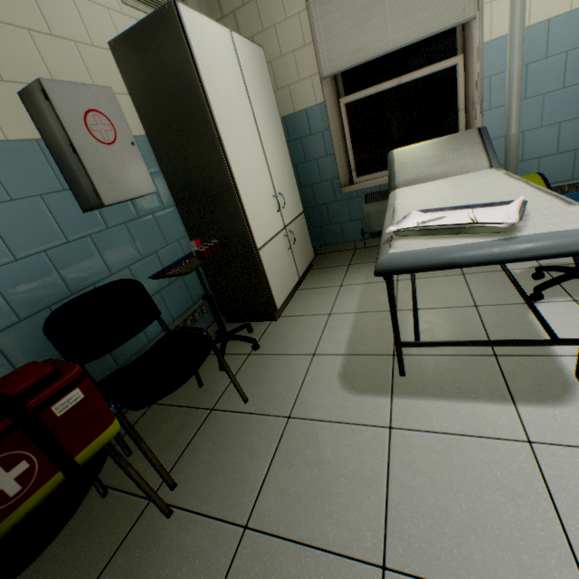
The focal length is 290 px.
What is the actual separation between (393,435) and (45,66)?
2510mm

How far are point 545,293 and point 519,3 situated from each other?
222 centimetres

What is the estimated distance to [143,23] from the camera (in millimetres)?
1699

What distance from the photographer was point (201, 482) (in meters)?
1.31

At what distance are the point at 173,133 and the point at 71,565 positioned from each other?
2294 millimetres

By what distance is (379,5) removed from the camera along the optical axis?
246cm

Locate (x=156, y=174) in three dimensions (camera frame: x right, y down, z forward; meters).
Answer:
(-0.97, -0.84, 2.11)

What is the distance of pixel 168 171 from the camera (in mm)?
2105

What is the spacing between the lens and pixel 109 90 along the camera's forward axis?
1.62m

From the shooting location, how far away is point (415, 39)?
2.47 m

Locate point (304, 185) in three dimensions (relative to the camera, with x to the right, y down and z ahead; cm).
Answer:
(18, -122, 341)

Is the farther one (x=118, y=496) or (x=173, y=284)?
(x=173, y=284)

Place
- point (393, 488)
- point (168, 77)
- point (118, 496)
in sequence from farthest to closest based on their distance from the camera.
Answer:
point (168, 77) → point (118, 496) → point (393, 488)

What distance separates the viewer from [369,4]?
247cm

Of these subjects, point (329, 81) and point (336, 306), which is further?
point (329, 81)

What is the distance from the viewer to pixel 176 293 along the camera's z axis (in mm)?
2193

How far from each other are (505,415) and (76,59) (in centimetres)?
285

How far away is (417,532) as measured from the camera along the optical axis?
3.09ft

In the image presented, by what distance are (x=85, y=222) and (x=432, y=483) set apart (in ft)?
6.81

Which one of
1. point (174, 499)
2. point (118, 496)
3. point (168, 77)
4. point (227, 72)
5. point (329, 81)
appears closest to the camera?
point (174, 499)

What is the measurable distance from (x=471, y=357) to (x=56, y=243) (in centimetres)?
225

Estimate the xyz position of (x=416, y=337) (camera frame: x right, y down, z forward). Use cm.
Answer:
(64, 25, 147)

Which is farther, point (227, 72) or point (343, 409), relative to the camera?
point (227, 72)
